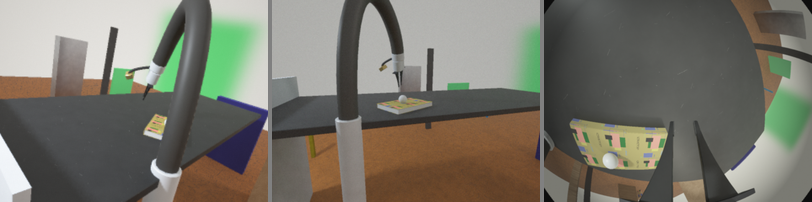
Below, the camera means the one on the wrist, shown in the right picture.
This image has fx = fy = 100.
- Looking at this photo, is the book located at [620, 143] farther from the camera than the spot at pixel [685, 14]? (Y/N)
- Y
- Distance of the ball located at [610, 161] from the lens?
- The distance from the camera to the ball located at [610, 161] is 0.163 meters.
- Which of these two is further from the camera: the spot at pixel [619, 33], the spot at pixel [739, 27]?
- Out of the spot at pixel [619, 33] and the spot at pixel [739, 27], the one further from the camera is the spot at pixel [739, 27].
